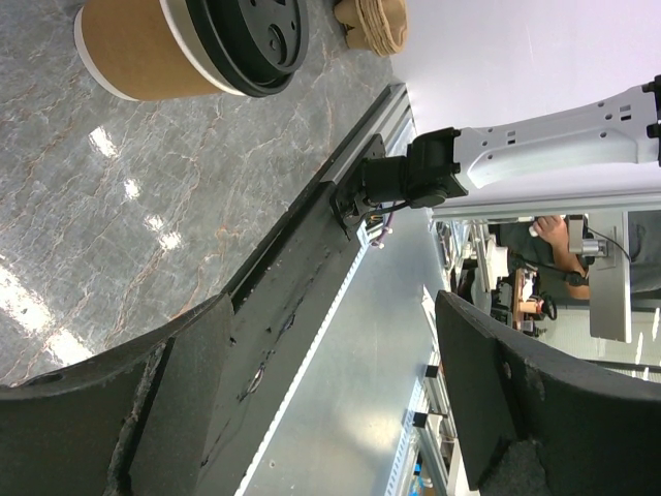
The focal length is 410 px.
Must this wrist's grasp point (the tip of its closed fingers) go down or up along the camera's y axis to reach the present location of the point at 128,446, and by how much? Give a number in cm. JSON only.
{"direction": "down", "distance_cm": 1.8}

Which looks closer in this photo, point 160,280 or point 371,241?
point 160,280

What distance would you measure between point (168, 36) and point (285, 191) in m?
0.239

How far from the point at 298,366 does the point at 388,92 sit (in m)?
0.510

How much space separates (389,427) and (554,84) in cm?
65.1

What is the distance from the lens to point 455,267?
3.621 feet

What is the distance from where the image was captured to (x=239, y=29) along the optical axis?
184 mm

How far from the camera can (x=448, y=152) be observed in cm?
48.8

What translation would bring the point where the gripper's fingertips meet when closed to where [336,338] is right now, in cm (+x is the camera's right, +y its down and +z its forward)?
(0.1, 9.3, 36.1)

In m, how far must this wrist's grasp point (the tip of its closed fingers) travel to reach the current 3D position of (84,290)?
0.175

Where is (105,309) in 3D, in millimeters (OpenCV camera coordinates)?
(-144, 38, 251)

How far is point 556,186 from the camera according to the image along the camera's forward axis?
2.638ft

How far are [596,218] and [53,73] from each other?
111.1 centimetres

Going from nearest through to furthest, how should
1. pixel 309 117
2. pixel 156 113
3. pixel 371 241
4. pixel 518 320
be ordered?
pixel 156 113, pixel 309 117, pixel 371 241, pixel 518 320

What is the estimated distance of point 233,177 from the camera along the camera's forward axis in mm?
357

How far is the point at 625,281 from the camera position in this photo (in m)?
0.946

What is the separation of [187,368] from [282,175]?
33.6 centimetres

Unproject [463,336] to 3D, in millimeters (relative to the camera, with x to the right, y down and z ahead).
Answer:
(36, 24, 113)

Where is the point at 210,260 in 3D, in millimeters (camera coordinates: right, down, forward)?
(-103, 9, 329)

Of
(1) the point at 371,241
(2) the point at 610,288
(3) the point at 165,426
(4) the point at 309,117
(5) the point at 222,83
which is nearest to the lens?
(3) the point at 165,426

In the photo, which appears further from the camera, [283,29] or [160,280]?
[160,280]

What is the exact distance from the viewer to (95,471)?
67 mm

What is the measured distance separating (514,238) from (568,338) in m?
3.136

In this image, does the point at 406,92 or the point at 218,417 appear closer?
the point at 218,417

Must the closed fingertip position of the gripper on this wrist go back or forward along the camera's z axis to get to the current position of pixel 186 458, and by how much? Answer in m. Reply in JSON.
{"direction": "back", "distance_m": 0.046}

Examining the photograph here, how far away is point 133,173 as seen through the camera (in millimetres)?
270

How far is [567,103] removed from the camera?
2.323ft
